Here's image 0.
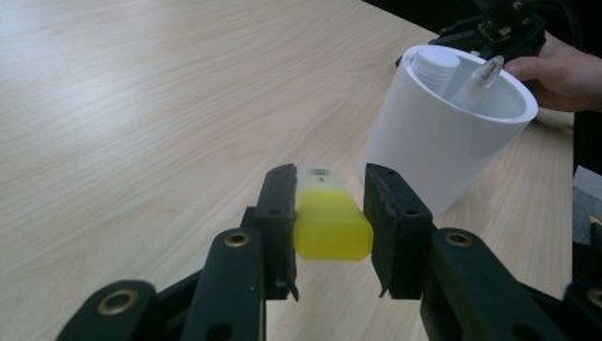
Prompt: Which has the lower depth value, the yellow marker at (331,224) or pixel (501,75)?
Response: the yellow marker at (331,224)

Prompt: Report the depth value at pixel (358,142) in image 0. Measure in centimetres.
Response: approx. 28.0 cm

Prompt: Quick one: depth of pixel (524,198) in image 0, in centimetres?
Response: approx. 27.3 cm

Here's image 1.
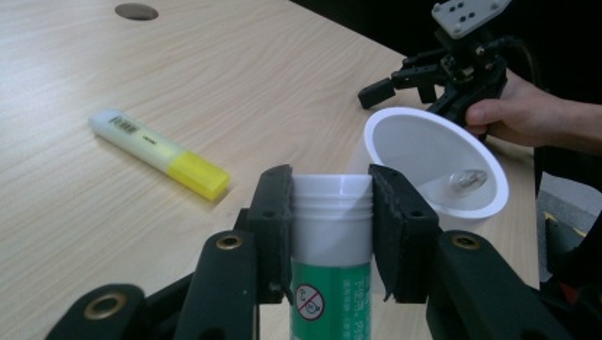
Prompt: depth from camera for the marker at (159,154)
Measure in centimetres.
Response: approx. 23.3 cm

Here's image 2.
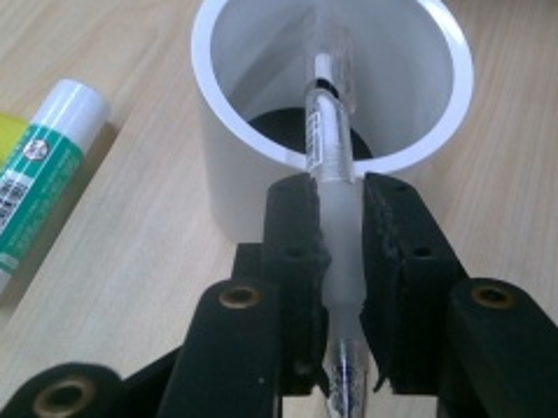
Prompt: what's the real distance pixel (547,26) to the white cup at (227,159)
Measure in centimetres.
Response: approx. 24.3 cm

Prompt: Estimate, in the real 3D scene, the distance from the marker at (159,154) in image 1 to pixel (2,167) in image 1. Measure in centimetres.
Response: approx. 10.0 cm

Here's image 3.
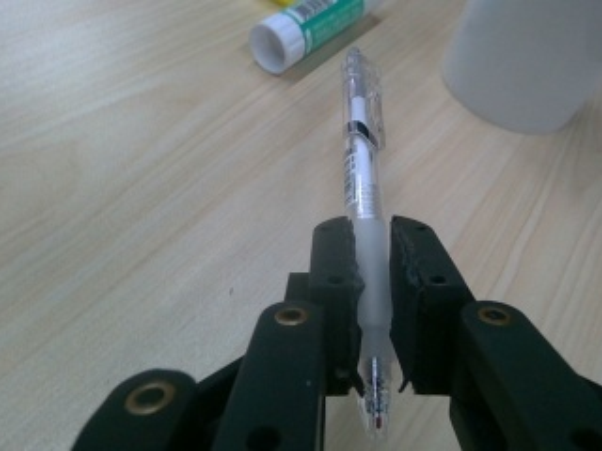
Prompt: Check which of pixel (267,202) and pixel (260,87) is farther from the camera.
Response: pixel (260,87)

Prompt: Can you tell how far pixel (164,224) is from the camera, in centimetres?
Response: approx. 15.9 cm

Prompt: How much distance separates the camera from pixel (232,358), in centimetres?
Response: approx. 13.6 cm

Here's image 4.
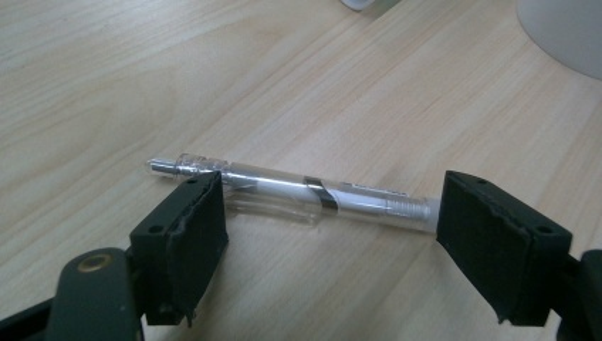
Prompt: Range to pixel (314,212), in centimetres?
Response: approx. 11.2 cm

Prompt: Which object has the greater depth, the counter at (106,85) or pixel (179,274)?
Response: the counter at (106,85)

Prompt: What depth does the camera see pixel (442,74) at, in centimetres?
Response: approx. 15.0 cm

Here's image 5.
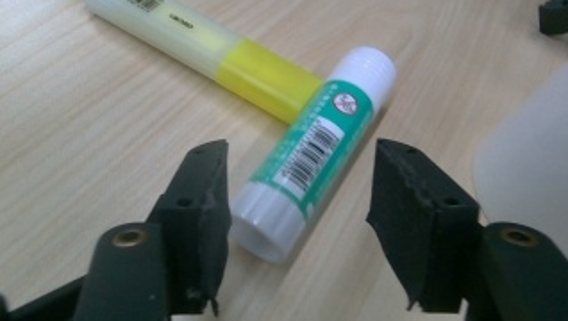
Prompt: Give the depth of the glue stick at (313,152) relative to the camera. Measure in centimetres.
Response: approx. 13.4 cm

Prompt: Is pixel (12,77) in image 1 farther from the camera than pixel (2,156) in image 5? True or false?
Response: true

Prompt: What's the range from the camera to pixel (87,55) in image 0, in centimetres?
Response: approx. 28.9 cm

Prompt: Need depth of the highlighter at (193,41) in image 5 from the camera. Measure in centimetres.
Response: approx. 16.3 cm

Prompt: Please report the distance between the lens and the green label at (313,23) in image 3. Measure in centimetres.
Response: approx. 20.5 cm

